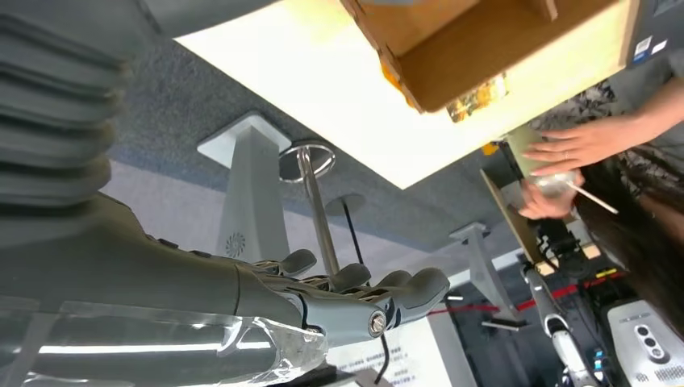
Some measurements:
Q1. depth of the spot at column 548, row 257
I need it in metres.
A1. 1.856 metres

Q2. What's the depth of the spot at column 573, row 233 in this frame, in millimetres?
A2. 1790 millimetres

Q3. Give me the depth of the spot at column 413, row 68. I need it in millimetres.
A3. 268 millimetres

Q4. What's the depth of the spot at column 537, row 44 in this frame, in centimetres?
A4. 22.0 centimetres

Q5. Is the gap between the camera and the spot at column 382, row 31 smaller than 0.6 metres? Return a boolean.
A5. True

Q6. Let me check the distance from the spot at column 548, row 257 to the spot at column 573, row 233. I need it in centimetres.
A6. 17.7 centimetres

